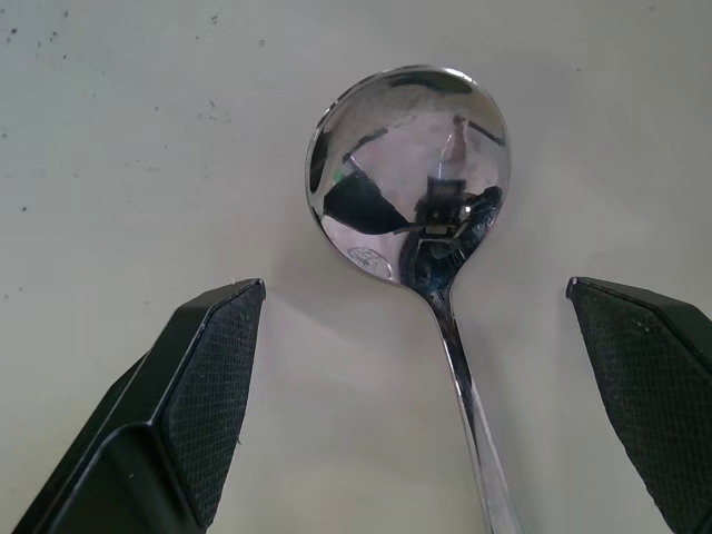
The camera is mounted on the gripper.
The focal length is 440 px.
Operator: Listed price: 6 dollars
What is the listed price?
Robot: The listed price is 6 dollars.
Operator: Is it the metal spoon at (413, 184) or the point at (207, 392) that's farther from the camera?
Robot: metal spoon at (413, 184)
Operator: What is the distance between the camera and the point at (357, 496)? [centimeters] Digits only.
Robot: 11.4
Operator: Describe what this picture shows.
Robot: A shiny silver spoon with a round bowl lies on a pale, speckled surface between two black gripper fingers.
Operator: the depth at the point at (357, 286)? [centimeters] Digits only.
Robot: 11.1
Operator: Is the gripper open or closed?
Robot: The gripper is open.
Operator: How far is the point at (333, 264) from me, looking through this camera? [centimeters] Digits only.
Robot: 11.2
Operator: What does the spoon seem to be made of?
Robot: It seems to be made of shiny metal.
